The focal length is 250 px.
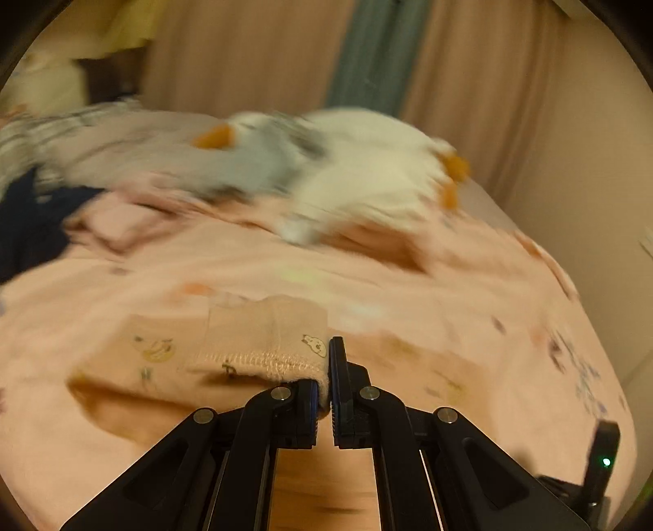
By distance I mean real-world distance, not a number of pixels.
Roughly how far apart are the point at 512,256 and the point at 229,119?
4.237ft

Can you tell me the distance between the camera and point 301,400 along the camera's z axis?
7.9 cm

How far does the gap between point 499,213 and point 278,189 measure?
1.02m

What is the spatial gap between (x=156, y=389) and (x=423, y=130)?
138.3 centimetres

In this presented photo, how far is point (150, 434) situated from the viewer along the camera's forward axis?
14.8 centimetres

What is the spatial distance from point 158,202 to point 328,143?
1.263 feet

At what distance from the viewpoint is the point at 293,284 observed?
1.155 feet

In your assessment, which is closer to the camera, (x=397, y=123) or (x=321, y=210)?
(x=321, y=210)

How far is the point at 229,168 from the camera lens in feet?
1.43

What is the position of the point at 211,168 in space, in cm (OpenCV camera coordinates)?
(-23.2, -22.6, 43.8)

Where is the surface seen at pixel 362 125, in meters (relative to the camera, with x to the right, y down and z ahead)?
(0.113, -0.472, 0.660)

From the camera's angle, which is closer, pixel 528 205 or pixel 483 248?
pixel 483 248

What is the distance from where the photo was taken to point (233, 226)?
434 millimetres

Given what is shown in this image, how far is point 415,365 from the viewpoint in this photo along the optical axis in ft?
0.93

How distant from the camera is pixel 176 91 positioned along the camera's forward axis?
0.86 m

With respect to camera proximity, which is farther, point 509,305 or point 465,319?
point 509,305

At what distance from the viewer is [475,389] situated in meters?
0.27

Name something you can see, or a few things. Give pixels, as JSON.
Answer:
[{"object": "navy garment", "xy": [25, 229]}]
